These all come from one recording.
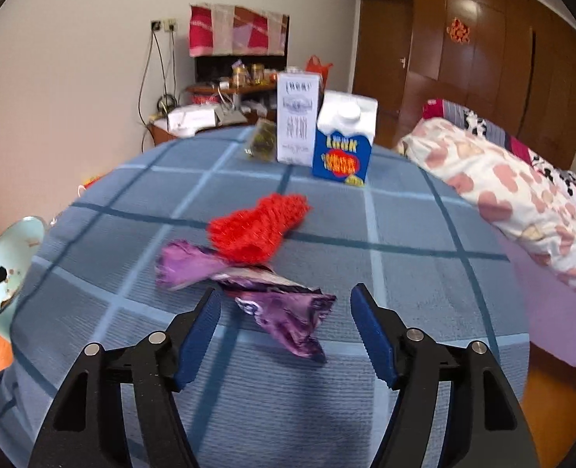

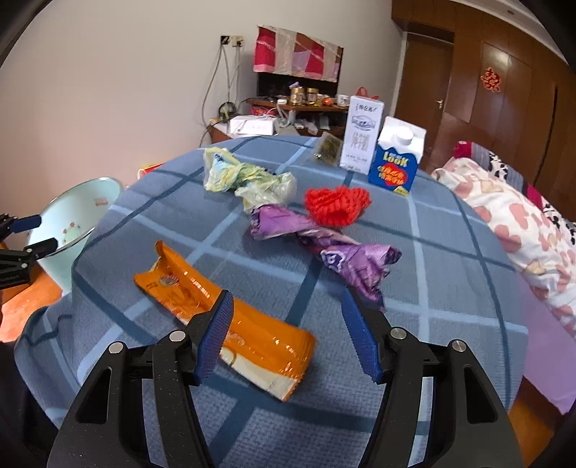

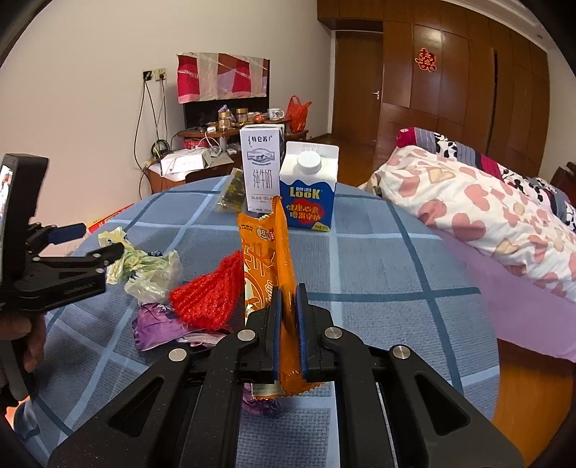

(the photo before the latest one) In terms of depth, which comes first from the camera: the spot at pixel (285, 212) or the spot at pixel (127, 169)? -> The spot at pixel (285, 212), I think.
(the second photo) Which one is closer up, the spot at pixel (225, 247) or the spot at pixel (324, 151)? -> The spot at pixel (225, 247).
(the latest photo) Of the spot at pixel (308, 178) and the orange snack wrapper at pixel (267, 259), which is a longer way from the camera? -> The spot at pixel (308, 178) sits farther back.
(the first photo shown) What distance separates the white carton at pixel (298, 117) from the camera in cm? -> Somewhere near 29.2 centimetres.
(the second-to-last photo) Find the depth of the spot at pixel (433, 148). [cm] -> Approximately 256.4 centimetres.
